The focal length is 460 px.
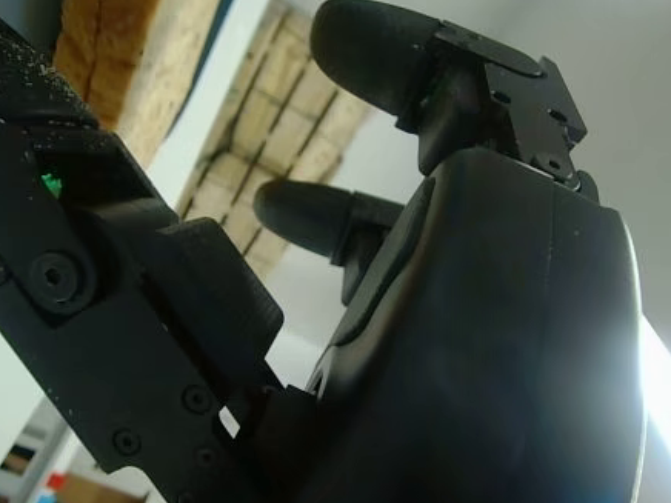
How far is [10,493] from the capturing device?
103.0 cm

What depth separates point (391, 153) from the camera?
372.1cm

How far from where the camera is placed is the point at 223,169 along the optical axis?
3.81 m

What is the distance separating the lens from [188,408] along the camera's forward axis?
6.8 centimetres

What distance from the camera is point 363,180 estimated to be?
12.569ft

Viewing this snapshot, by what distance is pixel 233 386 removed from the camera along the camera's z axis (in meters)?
0.07
